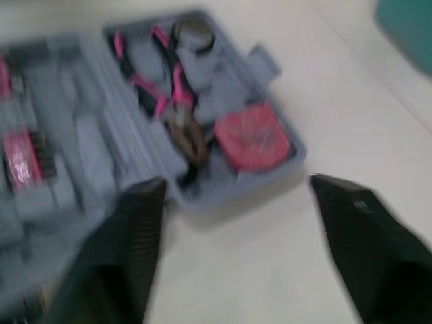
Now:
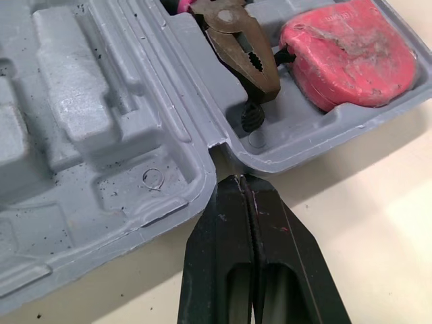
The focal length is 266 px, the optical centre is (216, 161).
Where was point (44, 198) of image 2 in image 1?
[80, 224]
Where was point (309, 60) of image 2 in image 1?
[225, 147]
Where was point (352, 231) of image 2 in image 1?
[250, 244]
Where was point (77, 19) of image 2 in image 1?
[98, 127]
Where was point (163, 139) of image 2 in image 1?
hidden
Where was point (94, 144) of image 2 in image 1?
[106, 197]
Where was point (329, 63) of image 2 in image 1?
[235, 149]
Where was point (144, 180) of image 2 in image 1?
hidden
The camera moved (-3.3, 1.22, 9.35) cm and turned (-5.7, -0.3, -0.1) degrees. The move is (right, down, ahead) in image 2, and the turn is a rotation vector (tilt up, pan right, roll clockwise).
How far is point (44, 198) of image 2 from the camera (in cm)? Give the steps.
In image 1: (80, 224)
Lens distortion: small
Without the rotation = (80, 224) rotated by (5.7, 0.3, 0.1) degrees = (84, 196)
Disparity in x = 84 - 44 = 40 px
Pixels from centre = 84 - 216 = -132 px
Depth = (focal length * move right - pixels from centre * move ahead) / disparity = (266 * (-3.3) - (-132) * 9.35) / 40 = (-877.8 - (-1234.2)) / 40 = 356.4 / 40 = 8.9 cm
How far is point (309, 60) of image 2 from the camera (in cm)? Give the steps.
In image 1: (225, 147)
Lens distortion: small
Without the rotation = (225, 147) rotated by (5.7, 0.3, 0.1) degrees = (227, 120)
Disparity in x = 227 - 309 = -82 px
Pixels from centre = 227 - 216 = 11 px
Depth = (focal length * move right - pixels from centre * move ahead) / disparity = (266 * (-3.3) - 11 * 9.35) / (-82) = (-877.8 - 102.85) / (-82) = -980.65 / (-82) = 12.0 cm
